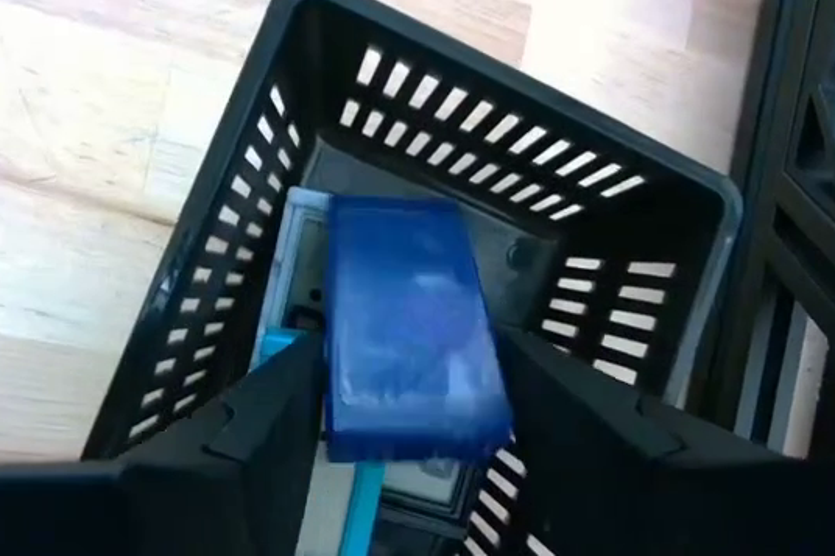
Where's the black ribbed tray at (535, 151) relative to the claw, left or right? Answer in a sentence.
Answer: I'm going with right.
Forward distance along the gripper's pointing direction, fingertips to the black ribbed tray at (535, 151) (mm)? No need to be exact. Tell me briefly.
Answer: 33 mm along the approach axis.
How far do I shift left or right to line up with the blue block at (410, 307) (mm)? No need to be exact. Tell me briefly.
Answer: Something like 3 mm left.
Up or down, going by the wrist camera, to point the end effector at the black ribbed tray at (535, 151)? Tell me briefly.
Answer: In the picture, up.
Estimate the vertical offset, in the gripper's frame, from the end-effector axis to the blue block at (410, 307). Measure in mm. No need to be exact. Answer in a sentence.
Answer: Moving 12 mm up aligns it.
